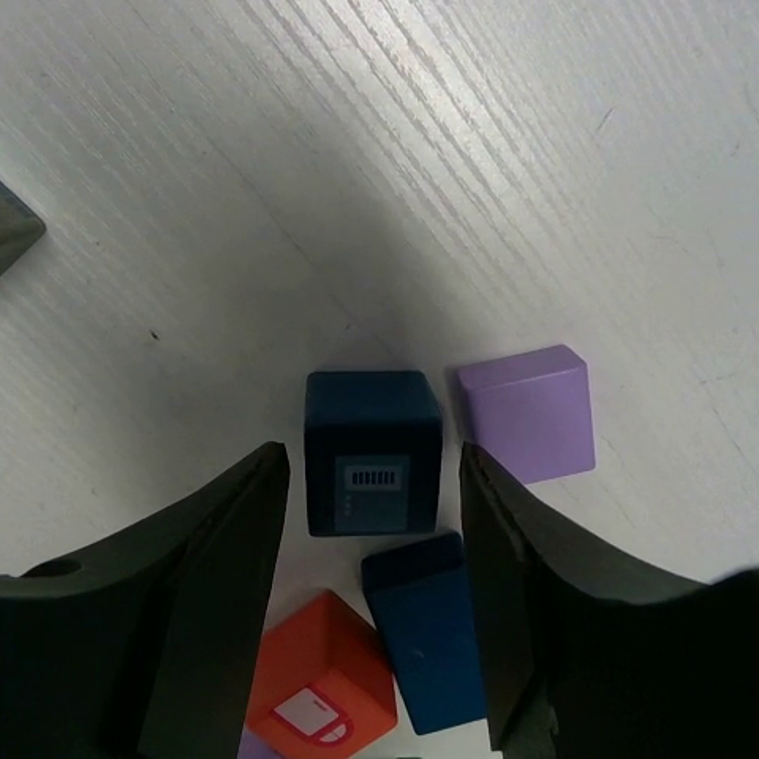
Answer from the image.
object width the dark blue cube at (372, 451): 29 millimeters.
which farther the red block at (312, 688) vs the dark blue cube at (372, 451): The red block.
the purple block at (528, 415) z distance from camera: 150 millimeters.
